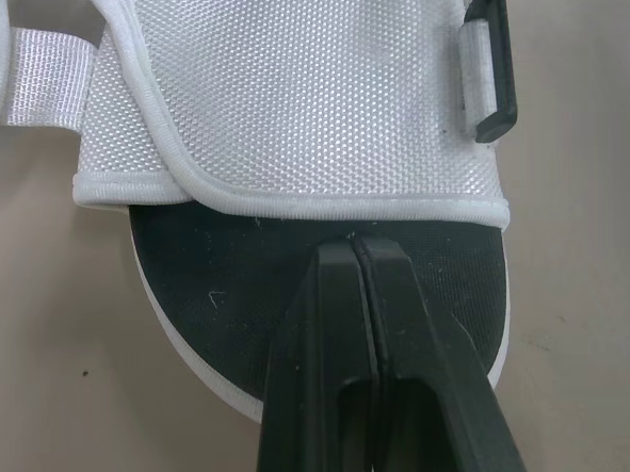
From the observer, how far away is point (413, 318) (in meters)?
0.06

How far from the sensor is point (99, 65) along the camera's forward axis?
10.9 cm

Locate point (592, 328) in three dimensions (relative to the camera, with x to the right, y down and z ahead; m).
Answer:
(0.081, 0.027, 0.122)

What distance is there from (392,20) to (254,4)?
0.125ft

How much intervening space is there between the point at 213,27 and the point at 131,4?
0.02 m

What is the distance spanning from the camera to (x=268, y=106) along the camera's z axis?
104 mm

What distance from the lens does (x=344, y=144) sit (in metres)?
0.10

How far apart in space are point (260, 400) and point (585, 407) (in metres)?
0.09

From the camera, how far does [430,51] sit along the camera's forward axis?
10.9 centimetres

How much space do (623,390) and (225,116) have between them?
12.8 cm

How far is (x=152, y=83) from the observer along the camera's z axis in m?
0.10

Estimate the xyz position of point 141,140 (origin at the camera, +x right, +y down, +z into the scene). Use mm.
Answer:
(-42, -23, 101)

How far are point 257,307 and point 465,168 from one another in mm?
58

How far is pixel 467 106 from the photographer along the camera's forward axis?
0.332ft

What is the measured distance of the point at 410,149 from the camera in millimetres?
100

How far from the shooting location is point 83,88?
0.11 metres

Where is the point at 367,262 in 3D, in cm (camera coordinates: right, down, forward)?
(1.0, 0.5, 7.8)

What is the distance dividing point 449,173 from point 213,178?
55 mm
